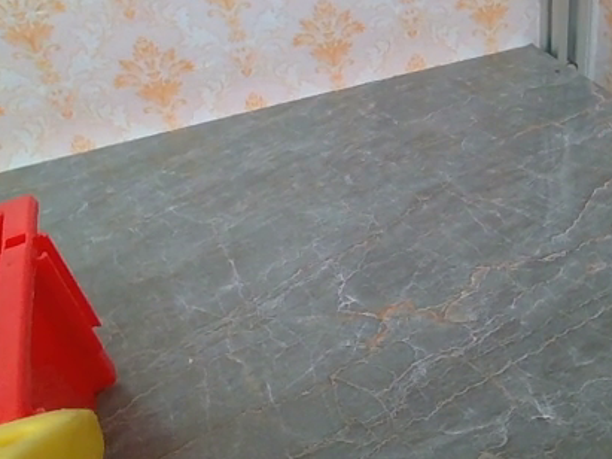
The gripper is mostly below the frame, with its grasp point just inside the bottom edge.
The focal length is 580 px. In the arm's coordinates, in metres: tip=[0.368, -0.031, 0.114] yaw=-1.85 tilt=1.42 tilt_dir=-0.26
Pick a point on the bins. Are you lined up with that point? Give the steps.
Bins: at (24, 301)
Where the gripper would land if lowered vertically: below the picture
Gap right in the picture ≈ -0.117 m
Gap up in the picture ≈ 0.073 m
Picture right, in the arm's axes = (cos(yaw), sin(yaw)) = (cos(-1.85), sin(-1.85)) = (-0.276, -0.961)
Picture up, in the arm's axes = (-sin(yaw), cos(yaw)) = (0.961, -0.276)
Move = gap right × picture right + gap up × picture up = -0.117 × (-0.276, -0.961) + 0.073 × (0.961, -0.276) = (0.102, 0.092) m
New position = tip + move = (0.368, -0.031) + (0.102, 0.092) = (0.470, 0.061) m
Length of the move = √(0.102² + 0.092²) = 0.137 m
Lined up (within 0.02 m)? 0.137 ≥ 0.02, so no
